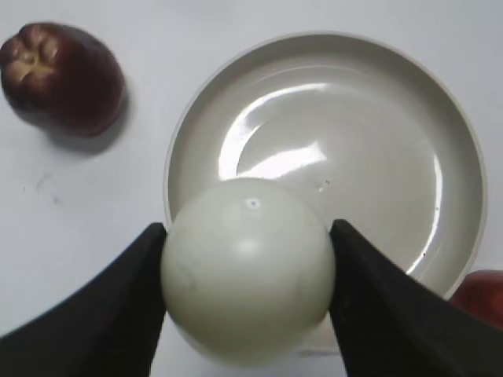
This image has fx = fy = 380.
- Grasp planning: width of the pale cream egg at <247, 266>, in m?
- approximately 0.047 m
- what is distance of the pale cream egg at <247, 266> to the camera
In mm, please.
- approximately 92 mm
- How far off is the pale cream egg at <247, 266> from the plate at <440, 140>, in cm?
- approximately 21.4 cm
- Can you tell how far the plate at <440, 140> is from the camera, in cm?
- approximately 26.0 cm
